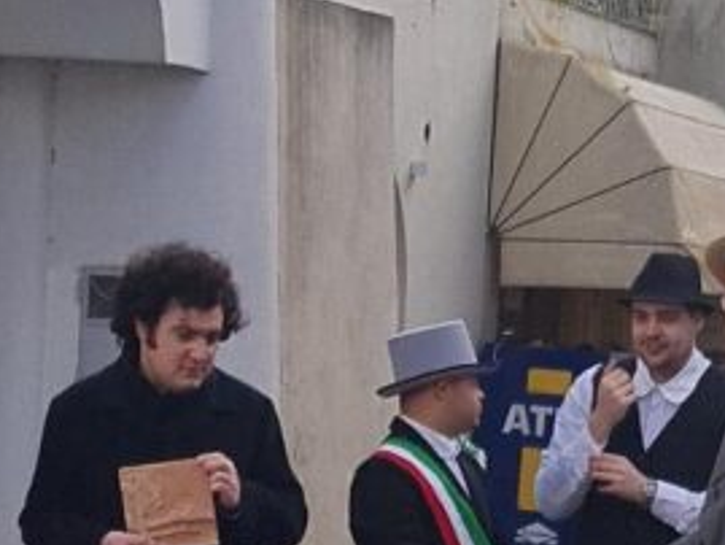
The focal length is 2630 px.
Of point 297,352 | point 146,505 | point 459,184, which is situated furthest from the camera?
point 459,184

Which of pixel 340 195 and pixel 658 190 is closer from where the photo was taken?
pixel 340 195

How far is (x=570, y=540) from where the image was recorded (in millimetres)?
7470

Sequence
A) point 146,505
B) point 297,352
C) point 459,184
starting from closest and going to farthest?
point 146,505
point 297,352
point 459,184

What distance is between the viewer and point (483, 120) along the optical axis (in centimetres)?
1478

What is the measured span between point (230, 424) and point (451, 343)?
587 mm

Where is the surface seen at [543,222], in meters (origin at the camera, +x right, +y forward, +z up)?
(1.02, 14.94, 0.28)

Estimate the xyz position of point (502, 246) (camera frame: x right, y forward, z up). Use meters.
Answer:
(0.80, 15.14, 0.15)

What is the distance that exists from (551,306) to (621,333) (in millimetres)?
638

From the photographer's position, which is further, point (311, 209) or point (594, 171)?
point (594, 171)

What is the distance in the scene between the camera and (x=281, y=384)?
10500 mm

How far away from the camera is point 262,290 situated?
1044 centimetres

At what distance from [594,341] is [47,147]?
6.70m

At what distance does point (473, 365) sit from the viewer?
6559mm

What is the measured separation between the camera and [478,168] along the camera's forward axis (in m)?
14.9

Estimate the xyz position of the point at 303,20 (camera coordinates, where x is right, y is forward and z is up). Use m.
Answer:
(-0.24, 10.76, 1.03)

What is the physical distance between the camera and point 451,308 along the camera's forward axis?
14584mm

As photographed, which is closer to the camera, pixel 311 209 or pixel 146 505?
pixel 146 505

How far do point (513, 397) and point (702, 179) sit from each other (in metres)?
5.05

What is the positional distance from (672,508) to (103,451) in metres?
1.68

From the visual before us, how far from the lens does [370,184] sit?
452 inches

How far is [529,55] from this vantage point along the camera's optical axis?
14.8 meters

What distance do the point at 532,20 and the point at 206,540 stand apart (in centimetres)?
949
